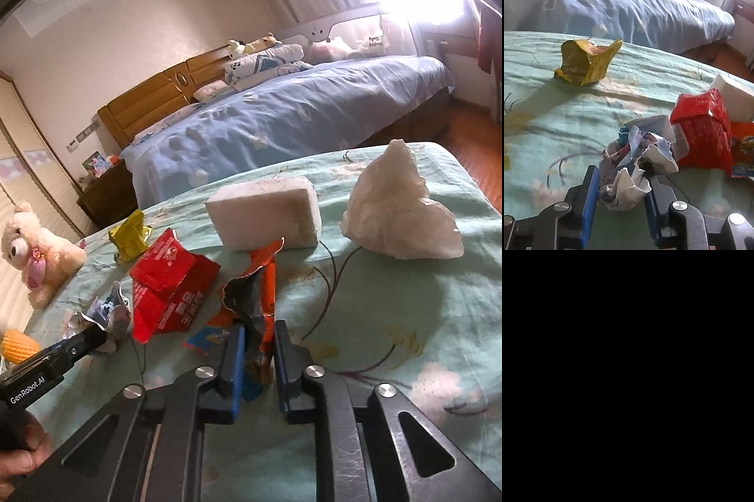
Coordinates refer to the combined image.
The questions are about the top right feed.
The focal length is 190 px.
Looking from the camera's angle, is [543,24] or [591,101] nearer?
[591,101]

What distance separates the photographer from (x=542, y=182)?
0.405ft

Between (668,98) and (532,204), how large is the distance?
0.184 metres

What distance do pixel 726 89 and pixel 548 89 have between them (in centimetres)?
19.8

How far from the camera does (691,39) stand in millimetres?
751

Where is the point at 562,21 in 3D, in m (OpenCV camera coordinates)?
(-0.123, -0.195, 0.305)

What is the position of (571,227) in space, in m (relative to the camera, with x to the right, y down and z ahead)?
(-0.024, 0.043, 0.069)

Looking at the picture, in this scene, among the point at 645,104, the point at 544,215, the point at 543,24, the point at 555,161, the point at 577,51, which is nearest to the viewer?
the point at 544,215

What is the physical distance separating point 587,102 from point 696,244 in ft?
0.533

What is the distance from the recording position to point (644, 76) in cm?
24.7

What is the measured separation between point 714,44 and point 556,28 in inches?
50.46

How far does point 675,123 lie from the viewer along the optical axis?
5.97 inches

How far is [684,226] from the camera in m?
0.066

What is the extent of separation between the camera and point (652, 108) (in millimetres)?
207

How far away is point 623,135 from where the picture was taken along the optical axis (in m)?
0.127

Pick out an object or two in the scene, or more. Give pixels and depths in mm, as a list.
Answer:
- yellow wrapper [586, 62]: 177 mm
- crumpled paper wad [639, 157]: 104 mm
- red carton [703, 132]: 144 mm

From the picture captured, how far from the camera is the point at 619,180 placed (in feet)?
0.308

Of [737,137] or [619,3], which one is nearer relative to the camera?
[737,137]
